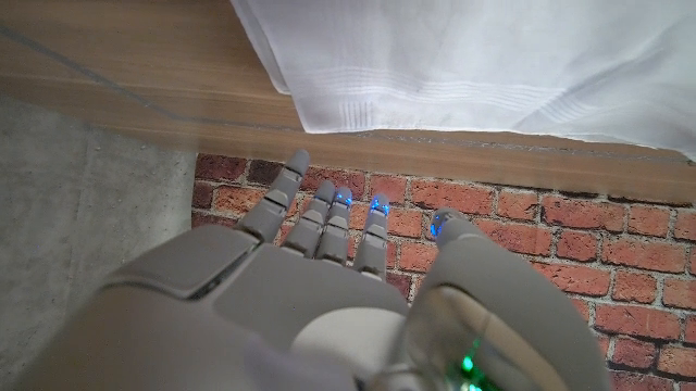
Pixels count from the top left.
Q1. Assess if the surface at <188, 123> is at a larger distance from the camera than the surface at <98, 187>.
[A] No
[B] Yes
A1. [A]

Q2. hey which is further back, the surface at <193, 143> or the surface at <268, 75>
[A] the surface at <193, 143>
[B] the surface at <268, 75>
A2. [A]

Q3. Give me the range from the camera to the surface at <529, 63>.
[A] 0.270 m
[B] 0.146 m
A3. [B]

Q4. Quick one: depth of the surface at <94, 235>?
[A] 0.831 m
[B] 0.460 m
A4. [B]

Q5. How far off is the surface at <71, 185> from whoever took this picture?
[A] 1.447 m
[B] 0.630 m
[C] 0.955 m
[D] 0.416 m
A5. [D]

